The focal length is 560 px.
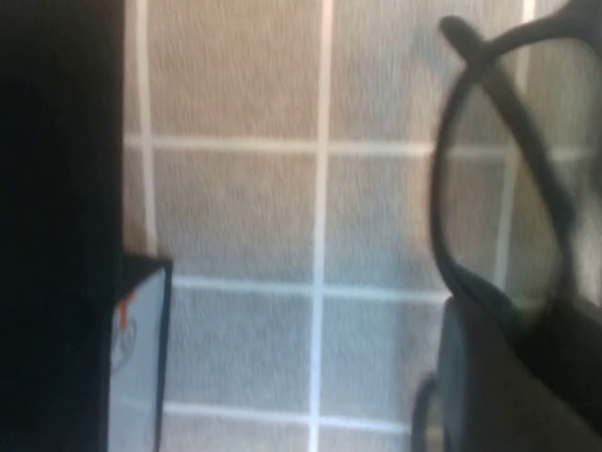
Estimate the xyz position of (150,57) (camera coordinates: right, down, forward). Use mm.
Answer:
(-38, -46, 151)

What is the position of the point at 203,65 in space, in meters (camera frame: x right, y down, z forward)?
(-0.023, -0.044, 0.149)

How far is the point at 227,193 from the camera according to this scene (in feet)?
0.51

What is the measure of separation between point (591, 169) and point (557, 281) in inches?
1.18

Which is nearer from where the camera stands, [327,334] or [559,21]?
[559,21]

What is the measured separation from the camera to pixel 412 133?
0.483ft

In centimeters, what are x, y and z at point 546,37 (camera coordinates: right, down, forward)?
(6.2, -4.8, 14.0)

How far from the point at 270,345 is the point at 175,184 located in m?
0.05

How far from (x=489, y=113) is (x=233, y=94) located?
0.217 feet

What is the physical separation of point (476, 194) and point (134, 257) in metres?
0.10

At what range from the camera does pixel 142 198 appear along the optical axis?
0.523 feet

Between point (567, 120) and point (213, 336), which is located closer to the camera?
point (567, 120)

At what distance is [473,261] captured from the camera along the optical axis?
152mm

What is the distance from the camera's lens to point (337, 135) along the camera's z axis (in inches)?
5.87

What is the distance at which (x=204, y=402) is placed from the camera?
169mm

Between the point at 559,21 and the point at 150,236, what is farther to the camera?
the point at 150,236

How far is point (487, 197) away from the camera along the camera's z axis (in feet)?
0.48

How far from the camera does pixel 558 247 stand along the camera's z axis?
0.489ft

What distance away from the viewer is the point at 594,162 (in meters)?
0.14

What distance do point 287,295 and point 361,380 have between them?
3.3 cm

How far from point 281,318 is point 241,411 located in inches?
1.25
